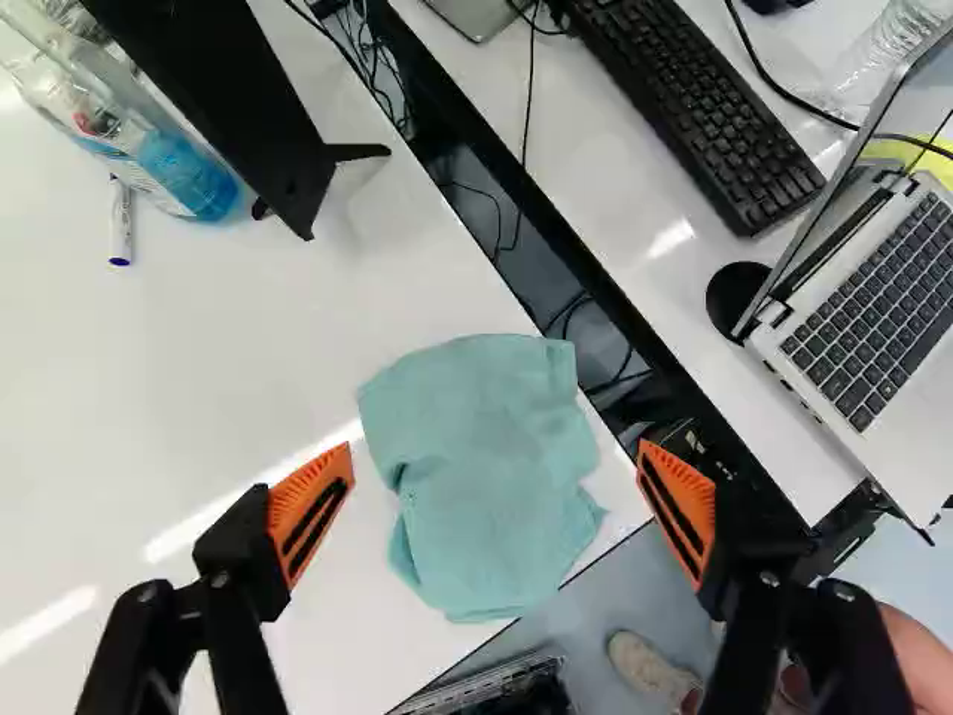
Moving sideways, through which edge could the marker at [121, 215] leave the frame after the shorter trip: right or left? Return JSON.
=> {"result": "left"}
If I want to set a napkin beside the bottle at [861, 70] on the side facing the marker at [121, 215], which side of the bottle at [861, 70] is that in the image, right or left? Return JSON.
=> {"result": "left"}
Ignoring the half of the frame that the bottle at [861, 70] is missing from, which half remains to look at, right or left? Return JSON.
=> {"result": "right"}
